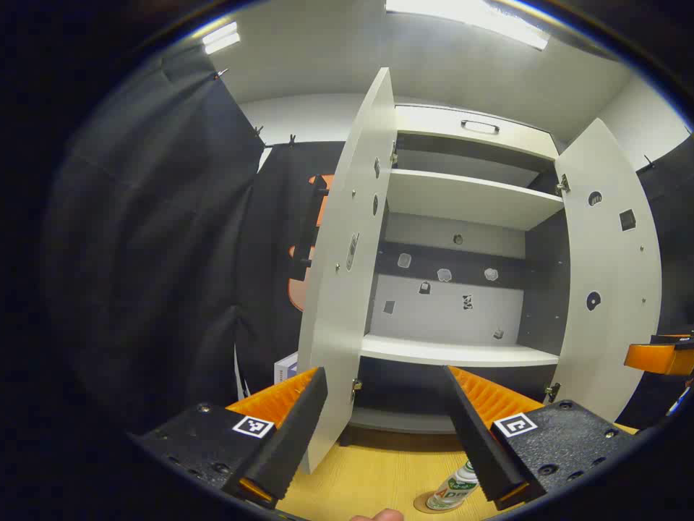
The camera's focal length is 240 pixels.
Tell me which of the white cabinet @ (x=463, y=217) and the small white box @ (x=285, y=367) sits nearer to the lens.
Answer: That's the small white box.
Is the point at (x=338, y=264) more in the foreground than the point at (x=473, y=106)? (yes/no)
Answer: Yes
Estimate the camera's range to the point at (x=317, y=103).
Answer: I'd say 148.7 centimetres.
